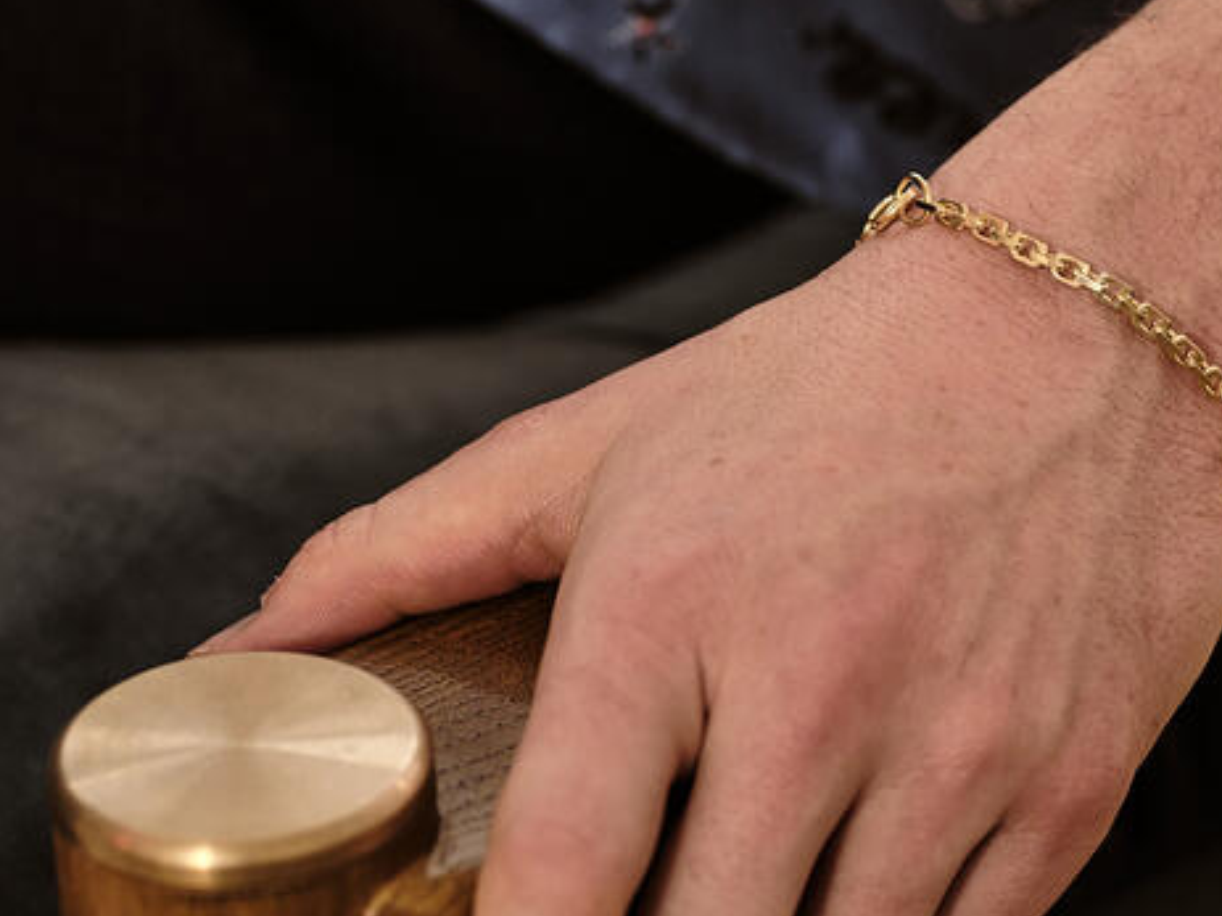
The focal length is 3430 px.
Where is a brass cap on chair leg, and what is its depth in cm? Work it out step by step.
Location: (238, 769)
Endpoints: (54, 790), (428, 748)
Apparent size = √((428 − 54)² + (790 − 748)²) = 376 px
True size ≈ 4.8 cm
Distance from the camera = focal length × true size ÷ apparent size = 3430 × 4.8 ÷ 376 = 43.8 cm
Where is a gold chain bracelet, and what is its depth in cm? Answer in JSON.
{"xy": [1086, 281], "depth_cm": 52.6}
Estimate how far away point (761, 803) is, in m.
0.460
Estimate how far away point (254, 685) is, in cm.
45.6
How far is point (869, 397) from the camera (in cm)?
50.0
